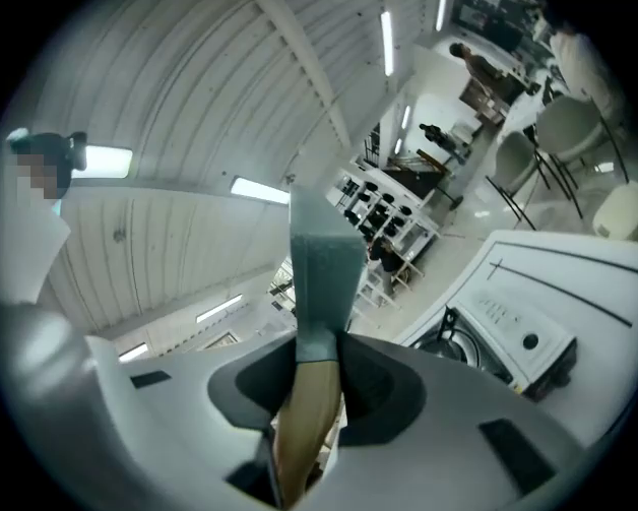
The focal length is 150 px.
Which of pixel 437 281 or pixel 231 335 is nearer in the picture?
pixel 437 281

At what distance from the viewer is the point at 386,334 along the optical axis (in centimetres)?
193.0

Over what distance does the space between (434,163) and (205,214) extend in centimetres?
663.1

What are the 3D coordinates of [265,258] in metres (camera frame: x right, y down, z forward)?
(-1.418, 0.081, 3.940)

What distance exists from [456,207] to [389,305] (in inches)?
99.35

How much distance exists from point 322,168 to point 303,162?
79.7 cm

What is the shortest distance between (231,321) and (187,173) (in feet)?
13.69

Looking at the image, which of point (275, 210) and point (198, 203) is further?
point (275, 210)

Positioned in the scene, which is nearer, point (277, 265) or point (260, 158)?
point (260, 158)

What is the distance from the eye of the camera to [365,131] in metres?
3.00

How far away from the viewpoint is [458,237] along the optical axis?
1873 millimetres

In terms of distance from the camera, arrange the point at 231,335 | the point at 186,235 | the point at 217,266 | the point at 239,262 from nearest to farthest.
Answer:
the point at 186,235, the point at 217,266, the point at 239,262, the point at 231,335

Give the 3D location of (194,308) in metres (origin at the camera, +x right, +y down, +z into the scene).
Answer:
(-2.354, 0.996, 2.346)

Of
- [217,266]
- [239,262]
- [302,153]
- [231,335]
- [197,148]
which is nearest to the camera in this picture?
[197,148]

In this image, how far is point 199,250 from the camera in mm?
1974

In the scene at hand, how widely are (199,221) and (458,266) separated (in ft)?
10.98

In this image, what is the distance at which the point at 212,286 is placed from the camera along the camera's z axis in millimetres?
2732

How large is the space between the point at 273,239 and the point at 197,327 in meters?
2.88

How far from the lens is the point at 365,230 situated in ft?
9.46

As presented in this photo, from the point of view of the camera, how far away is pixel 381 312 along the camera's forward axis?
8.673ft

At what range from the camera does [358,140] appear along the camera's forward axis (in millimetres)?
3105

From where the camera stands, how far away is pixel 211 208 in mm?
1742

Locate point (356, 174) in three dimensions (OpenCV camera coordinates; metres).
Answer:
(0.862, -1.902, 3.270)
